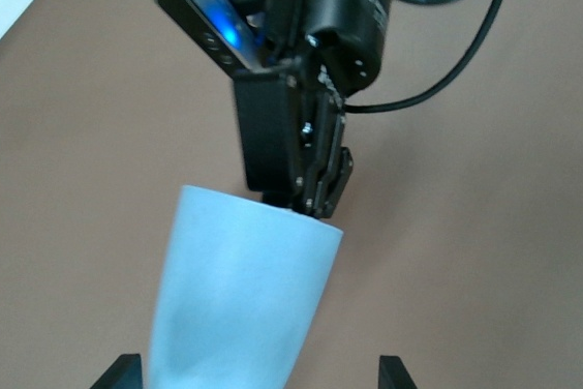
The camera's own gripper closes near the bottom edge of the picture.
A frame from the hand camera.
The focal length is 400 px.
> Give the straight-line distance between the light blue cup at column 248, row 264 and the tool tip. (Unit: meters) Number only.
0.058
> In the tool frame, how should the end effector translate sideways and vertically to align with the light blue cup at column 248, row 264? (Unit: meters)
left 0.008 / up 0.040
